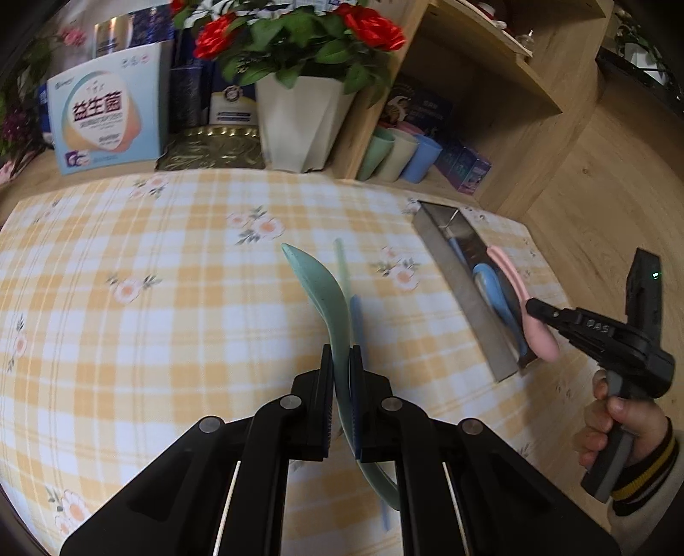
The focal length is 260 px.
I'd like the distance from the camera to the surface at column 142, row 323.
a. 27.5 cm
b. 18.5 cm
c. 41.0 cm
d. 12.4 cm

b

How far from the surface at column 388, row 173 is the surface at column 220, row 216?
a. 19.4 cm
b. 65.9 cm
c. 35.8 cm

c

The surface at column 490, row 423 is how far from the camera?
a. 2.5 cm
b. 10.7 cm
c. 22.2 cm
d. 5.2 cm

c

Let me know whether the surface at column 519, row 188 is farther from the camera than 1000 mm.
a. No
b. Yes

a

